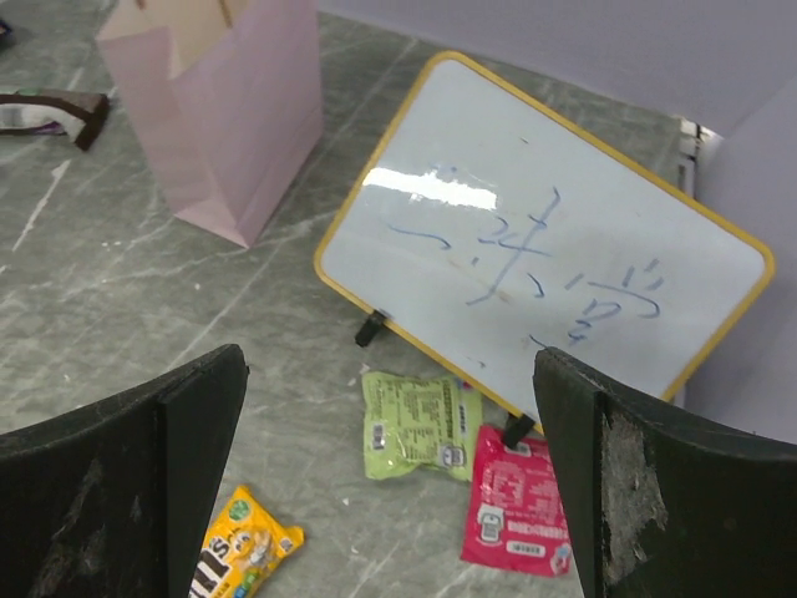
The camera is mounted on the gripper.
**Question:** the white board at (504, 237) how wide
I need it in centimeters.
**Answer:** 20.8 centimeters

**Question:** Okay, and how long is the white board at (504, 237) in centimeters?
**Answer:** 29.9 centimeters

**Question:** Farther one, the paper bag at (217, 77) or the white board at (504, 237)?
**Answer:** The white board

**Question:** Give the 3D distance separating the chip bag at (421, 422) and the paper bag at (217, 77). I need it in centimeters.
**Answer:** 28.5 centimeters

